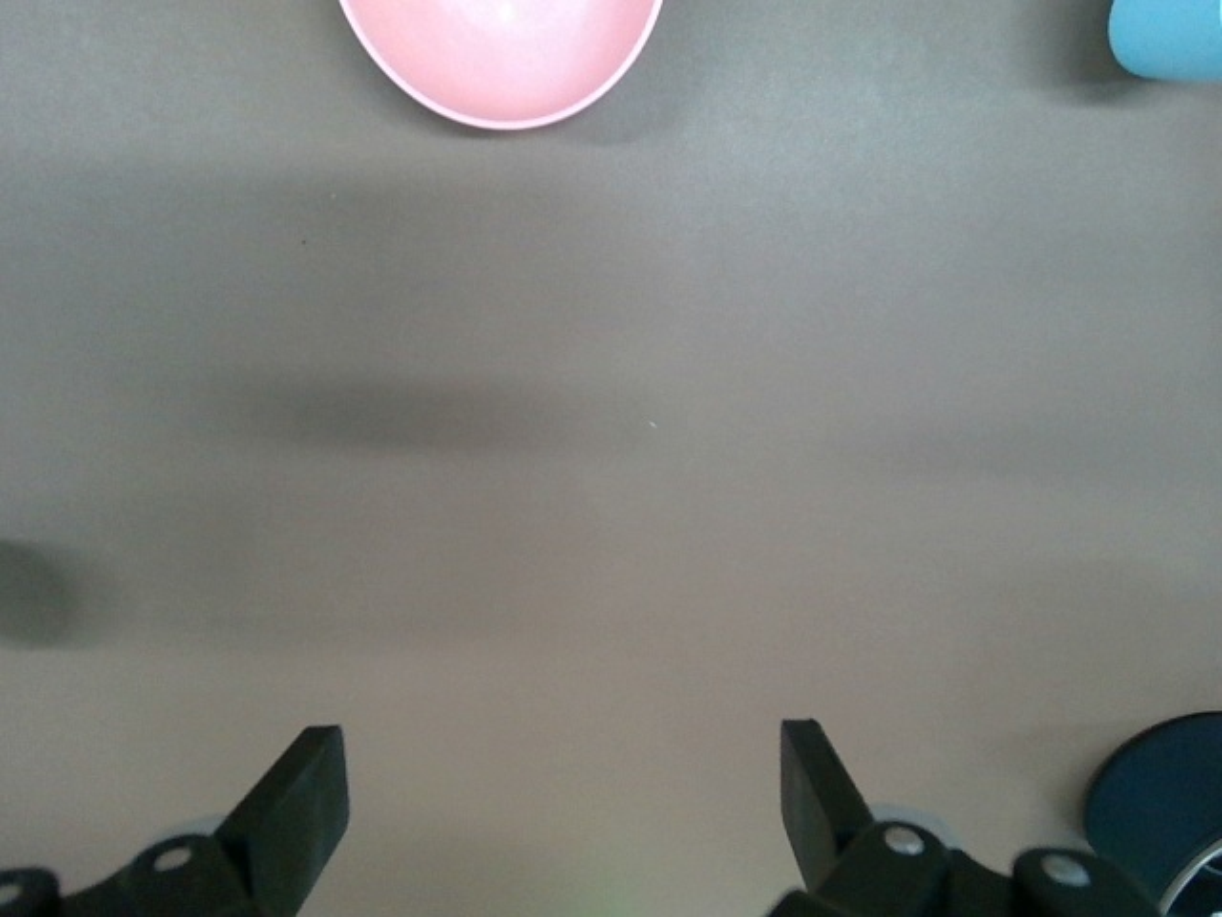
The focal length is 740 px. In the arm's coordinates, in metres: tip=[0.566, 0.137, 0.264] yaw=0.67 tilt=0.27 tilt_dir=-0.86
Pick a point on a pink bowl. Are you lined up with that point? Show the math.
Pink bowl: at (499, 65)
Spot straight below the gripper: (583, 390)
Error right in the image ≈ -0.033 m
Error up in the image ≈ 0.159 m
Image right, in the arm's axes = (cos(yaw), sin(yaw)) = (cos(0.67), sin(0.67)) = (0.784, 0.621)
Image up, in the arm's axes = (-sin(yaw), cos(yaw)) = (-0.621, 0.784)
Move = error right × image right + error up × image up = -0.033 × (0.784, 0.621) + 0.159 × (-0.621, 0.784) = (-0.125, 0.104) m
Target = tip + move = (0.566, 0.137) + (-0.125, 0.104) = (0.441, 0.241) m
Distance to move = √((-0.125)² + 0.104²) = 0.163 m
Lined up (within 0.02 m)? 0.163 ≥ 0.02, so no
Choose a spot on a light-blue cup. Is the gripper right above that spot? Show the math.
Light-blue cup: at (1165, 39)
Spot straight below the gripper: (583, 390)
Error right in the image ≈ 0.257 m
Error up in the image ≈ 0.165 m
Image right, in the arm's axes = (cos(yaw), sin(yaw)) = (cos(0.67), sin(0.67)) = (0.784, 0.621)
Image up, in the arm's axes = (-sin(yaw), cos(yaw)) = (-0.621, 0.784)
Move = error right × image right + error up × image up = 0.257 × (0.784, 0.621) + 0.165 × (-0.621, 0.784) = (0.099, 0.289) m
Target = tip + move = (0.566, 0.137) + (0.099, 0.289) = (0.665, 0.426) m
Distance to move = √(0.099² + 0.289²) = 0.305 m
Lined up (within 0.02 m)? 0.305 ≥ 0.02, so no
